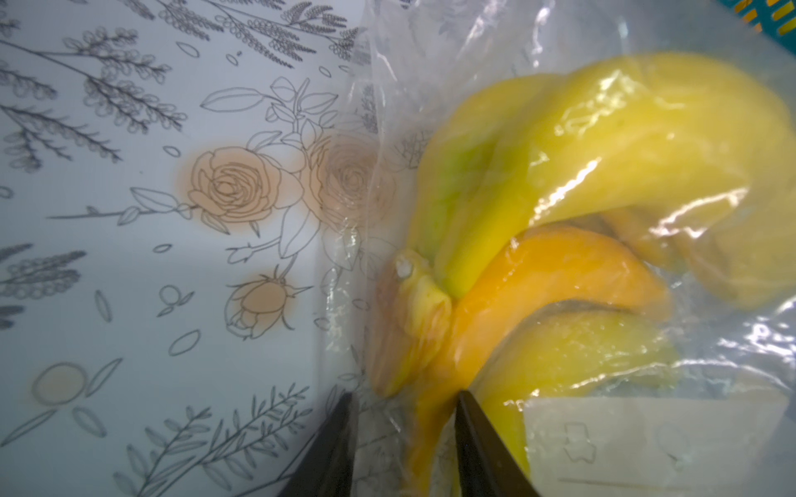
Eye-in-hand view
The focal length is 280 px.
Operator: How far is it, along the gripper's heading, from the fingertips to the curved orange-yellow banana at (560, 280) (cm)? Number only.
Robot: 1.2
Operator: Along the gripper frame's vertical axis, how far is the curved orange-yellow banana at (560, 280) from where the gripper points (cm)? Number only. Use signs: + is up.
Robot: 3.9
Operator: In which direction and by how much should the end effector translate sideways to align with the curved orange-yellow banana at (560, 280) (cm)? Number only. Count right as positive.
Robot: 5.0
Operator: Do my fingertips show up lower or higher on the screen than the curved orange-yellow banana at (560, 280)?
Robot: lower
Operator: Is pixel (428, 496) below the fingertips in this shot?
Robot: yes
